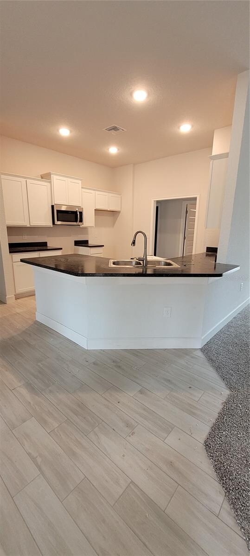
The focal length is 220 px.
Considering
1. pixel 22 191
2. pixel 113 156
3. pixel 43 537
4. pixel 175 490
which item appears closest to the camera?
pixel 43 537

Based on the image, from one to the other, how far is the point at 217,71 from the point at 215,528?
11.4 feet

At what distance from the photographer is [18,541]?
0.94 meters

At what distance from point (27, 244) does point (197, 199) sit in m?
3.61

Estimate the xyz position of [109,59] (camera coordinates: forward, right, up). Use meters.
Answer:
(2.07, -0.14, 2.06)

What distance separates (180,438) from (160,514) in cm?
42

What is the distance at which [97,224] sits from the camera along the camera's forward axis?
5.78 meters

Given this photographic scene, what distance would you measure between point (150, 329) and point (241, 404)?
1.00 metres

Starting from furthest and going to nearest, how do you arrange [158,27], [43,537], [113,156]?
[113,156], [158,27], [43,537]

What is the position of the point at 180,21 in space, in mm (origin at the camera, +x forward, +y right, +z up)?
(1694, 429, 1978)

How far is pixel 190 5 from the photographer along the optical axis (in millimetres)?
1567

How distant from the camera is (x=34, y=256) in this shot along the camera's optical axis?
4.12 meters

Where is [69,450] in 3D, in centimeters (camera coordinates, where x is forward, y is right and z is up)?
(131, -33, -103)

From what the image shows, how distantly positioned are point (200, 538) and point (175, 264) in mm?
2002

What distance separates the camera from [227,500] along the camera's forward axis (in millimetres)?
1078

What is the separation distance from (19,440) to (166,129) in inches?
166

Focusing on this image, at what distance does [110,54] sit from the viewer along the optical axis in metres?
2.02

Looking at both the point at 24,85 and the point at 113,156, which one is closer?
the point at 24,85

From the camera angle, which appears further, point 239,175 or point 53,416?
point 239,175

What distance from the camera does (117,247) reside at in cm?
625

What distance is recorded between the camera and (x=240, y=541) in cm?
94

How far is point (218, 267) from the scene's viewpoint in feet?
7.80

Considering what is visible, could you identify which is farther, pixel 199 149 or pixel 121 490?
pixel 199 149
